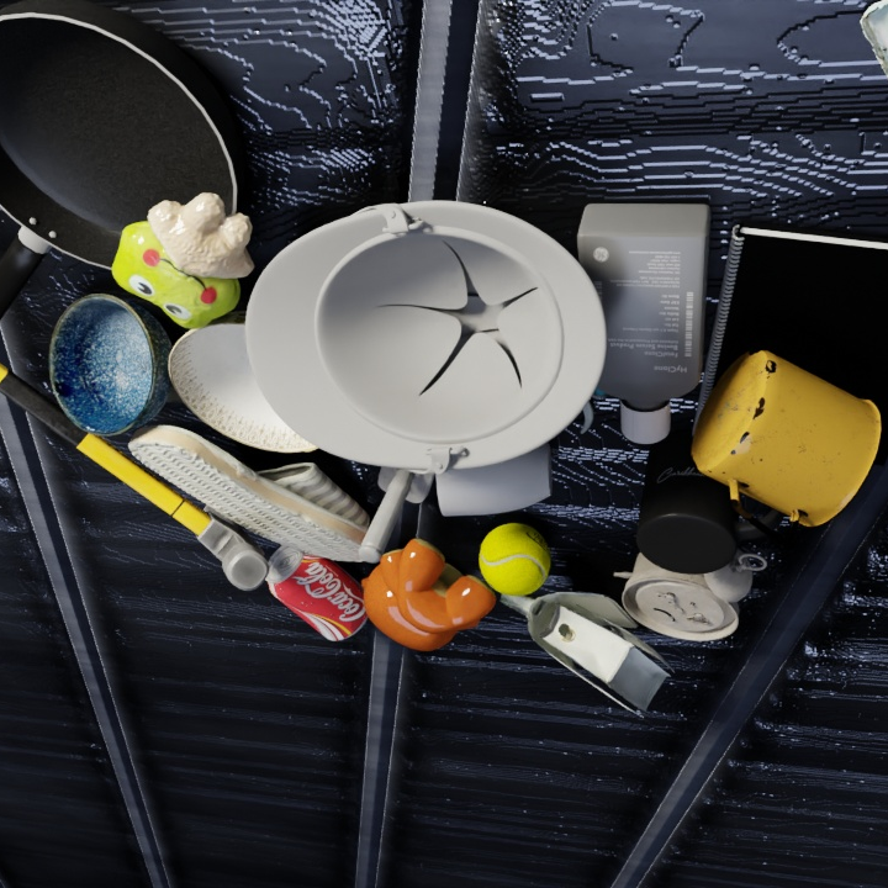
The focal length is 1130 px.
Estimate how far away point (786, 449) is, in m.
0.746
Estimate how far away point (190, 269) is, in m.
0.764
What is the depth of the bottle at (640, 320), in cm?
78.5
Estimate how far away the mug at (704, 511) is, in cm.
89.9
